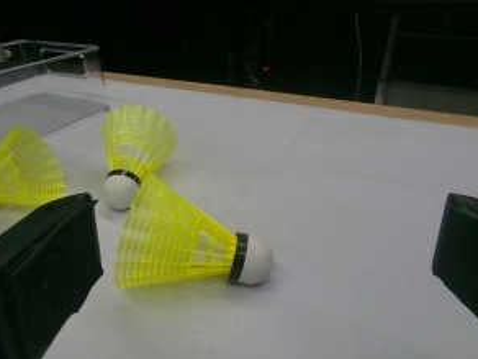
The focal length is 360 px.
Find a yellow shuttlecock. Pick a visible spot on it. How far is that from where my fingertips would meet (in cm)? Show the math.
Where the fingertips would meet: pixel (264, 217), depth: about 11.2 cm
Yellow shuttlecock: pixel (136, 128), depth: about 28.1 cm
Ahead = object depth - fingertip depth = 28.1 - 11.2 = 16.9 cm
Right of the fingertips: about -8.8 cm
Down from the fingertips: about -6.0 cm
Total distance = sqrt(ahead^2 + right^2 + down^2) = sqrt(16.9^2 + (-8.8)^2 + (-6.0)^2) = 20.0 cm
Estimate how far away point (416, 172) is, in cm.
30.9
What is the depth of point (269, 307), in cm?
19.1
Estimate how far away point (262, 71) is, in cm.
194.7
